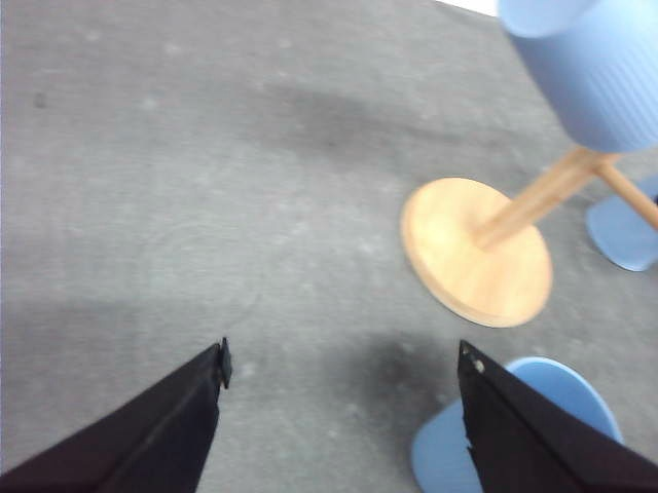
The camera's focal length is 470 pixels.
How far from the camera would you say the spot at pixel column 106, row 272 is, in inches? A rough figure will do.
Its depth is about 12 inches.

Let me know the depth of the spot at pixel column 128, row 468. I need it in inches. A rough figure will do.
Looks like 3 inches.

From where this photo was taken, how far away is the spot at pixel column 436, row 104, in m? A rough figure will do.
The camera is 0.53 metres from the spot at pixel column 436, row 104.

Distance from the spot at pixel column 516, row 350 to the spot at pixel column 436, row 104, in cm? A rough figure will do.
Straight line: 29 centimetres.

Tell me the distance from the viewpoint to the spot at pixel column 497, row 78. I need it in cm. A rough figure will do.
It's 60 centimetres away.

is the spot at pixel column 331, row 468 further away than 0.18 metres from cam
yes

